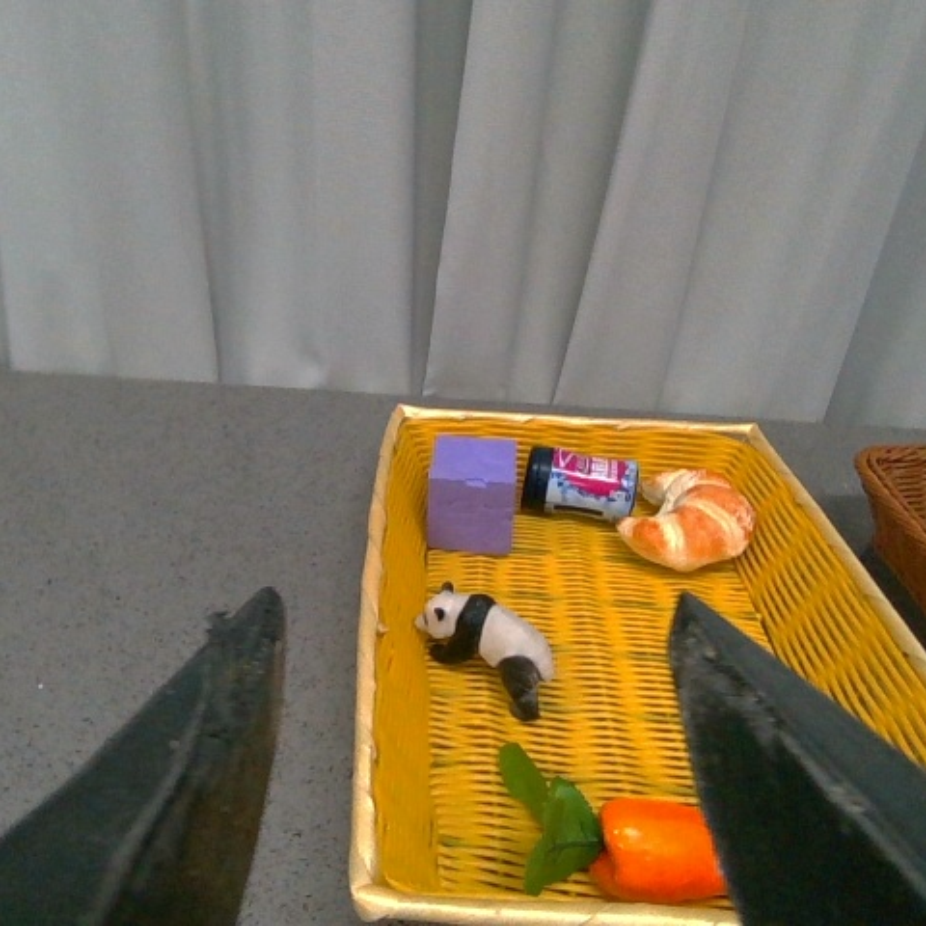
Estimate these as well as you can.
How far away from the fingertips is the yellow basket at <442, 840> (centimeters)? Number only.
29.8
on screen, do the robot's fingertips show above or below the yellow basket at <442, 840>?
above
